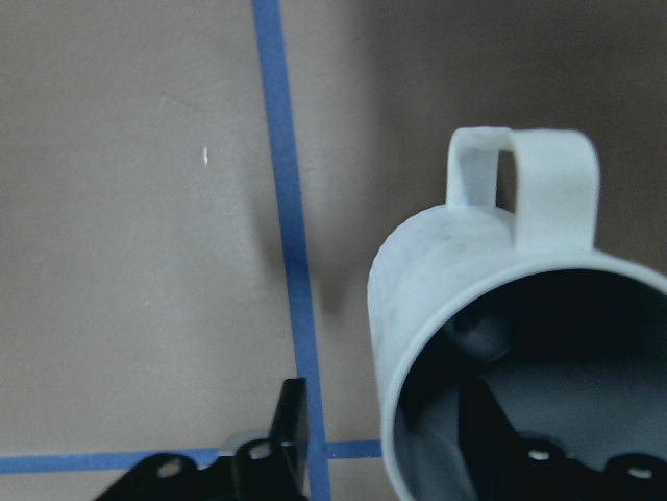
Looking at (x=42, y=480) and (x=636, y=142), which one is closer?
(x=636, y=142)

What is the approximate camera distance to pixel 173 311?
0.714ft

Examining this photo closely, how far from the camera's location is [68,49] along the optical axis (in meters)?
0.186

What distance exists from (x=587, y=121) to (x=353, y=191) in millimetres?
98

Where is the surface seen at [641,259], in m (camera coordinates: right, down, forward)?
(0.131, 0.004, 0.213)

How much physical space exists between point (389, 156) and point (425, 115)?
21mm

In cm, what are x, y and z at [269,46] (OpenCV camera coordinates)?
(-2.8, -7.8, 18.7)

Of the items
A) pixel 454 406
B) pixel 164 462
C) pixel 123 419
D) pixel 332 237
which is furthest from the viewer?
pixel 123 419

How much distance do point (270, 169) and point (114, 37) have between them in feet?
0.251

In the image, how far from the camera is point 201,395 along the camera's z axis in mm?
230

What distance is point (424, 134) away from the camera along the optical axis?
197mm

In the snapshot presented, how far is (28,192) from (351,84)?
0.140 m

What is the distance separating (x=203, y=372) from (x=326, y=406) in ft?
0.197

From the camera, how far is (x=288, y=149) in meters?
0.198

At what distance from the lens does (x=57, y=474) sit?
242 mm

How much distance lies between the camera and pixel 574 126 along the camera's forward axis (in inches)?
7.74

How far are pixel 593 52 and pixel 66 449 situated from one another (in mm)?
295

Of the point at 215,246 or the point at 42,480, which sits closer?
the point at 215,246

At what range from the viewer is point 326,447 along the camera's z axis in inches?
9.43

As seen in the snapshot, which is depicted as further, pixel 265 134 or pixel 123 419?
pixel 123 419

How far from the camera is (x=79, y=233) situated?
20.7cm

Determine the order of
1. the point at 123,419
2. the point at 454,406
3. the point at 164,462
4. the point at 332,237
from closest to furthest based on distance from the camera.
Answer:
the point at 164,462
the point at 454,406
the point at 332,237
the point at 123,419

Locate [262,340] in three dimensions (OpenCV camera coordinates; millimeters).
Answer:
(-37, 41, 222)
